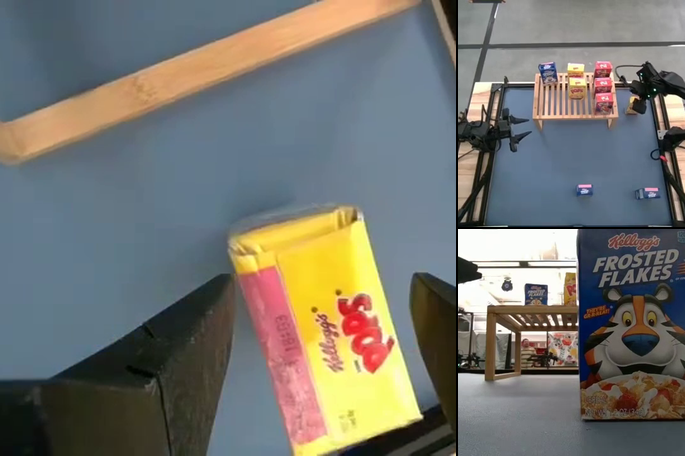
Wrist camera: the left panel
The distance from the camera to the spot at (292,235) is 13 centimetres.
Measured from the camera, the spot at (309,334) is 13 centimetres away.
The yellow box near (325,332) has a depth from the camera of 13 centimetres.
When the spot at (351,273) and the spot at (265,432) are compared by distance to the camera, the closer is the spot at (351,273).
